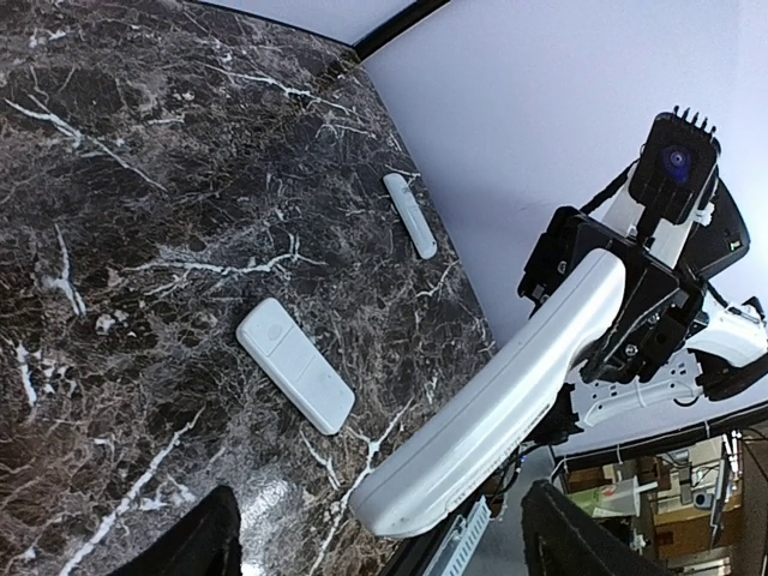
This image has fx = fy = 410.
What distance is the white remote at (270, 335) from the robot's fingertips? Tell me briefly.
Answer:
Approximately 0.267 meters.
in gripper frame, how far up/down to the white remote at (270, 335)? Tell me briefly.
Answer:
Go 0.088 meters down.
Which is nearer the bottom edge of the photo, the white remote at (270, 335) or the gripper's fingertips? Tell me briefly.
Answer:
The gripper's fingertips are closer to the bottom edge than the white remote at (270, 335).
